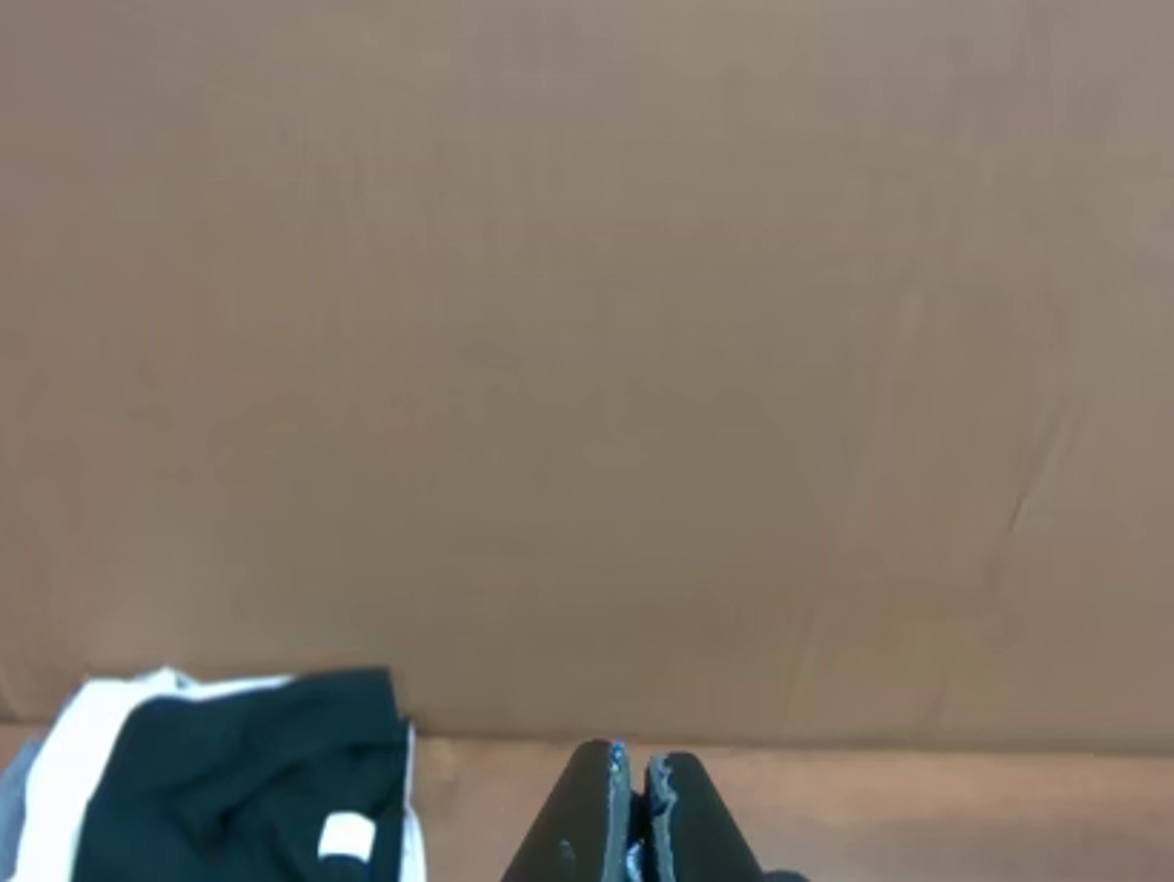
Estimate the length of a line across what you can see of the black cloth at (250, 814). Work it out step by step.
Real size ~ 21.0 cm
Edges: (88, 806), (403, 822)
Size in the image = sqrt((403 - 88)**2 + (822 - 806)**2) = 315 px
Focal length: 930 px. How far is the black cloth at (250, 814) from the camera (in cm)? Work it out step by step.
Distance from the camera = focal length * real size / size in the image = 930 * 21.0 / 315 = 62.0 cm
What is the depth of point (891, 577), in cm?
74.6
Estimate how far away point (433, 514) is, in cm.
67.7
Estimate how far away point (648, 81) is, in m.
0.504
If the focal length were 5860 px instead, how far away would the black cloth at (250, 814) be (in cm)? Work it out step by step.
Distance from the camera = focal length * real size / size in the image = 5860 * 21.0 / 315 = 390.7 cm
